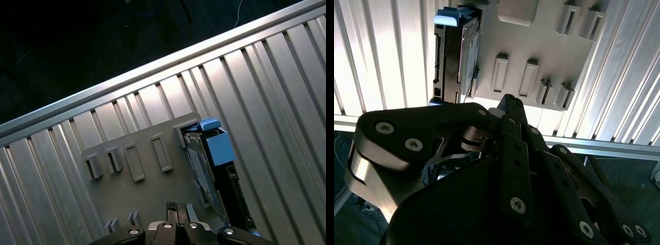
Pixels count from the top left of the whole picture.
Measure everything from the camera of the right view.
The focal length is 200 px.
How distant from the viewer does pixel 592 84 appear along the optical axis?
1.099 ft

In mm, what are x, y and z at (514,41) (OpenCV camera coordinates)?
(26, -116, 293)

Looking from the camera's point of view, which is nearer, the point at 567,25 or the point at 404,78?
the point at 567,25

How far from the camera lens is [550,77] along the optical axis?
0.322m

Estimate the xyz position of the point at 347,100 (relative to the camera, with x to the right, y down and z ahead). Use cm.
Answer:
(-26.4, -3.6, 35.3)

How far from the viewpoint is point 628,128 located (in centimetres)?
38.1

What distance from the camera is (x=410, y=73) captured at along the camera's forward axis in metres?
0.328

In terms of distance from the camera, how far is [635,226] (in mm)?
86

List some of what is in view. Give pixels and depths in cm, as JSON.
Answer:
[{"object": "disk", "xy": [456, 55], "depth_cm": 16.2}]

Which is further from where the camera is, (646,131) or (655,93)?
(646,131)

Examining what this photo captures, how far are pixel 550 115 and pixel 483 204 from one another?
318mm

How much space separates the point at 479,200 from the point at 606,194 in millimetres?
65

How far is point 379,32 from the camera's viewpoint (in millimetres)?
294

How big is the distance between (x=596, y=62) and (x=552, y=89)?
7.8cm

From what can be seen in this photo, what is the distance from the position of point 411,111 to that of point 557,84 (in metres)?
0.279

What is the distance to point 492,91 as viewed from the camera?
1.070 feet

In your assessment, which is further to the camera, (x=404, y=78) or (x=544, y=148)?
(x=404, y=78)

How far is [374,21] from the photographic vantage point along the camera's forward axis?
28.7 cm
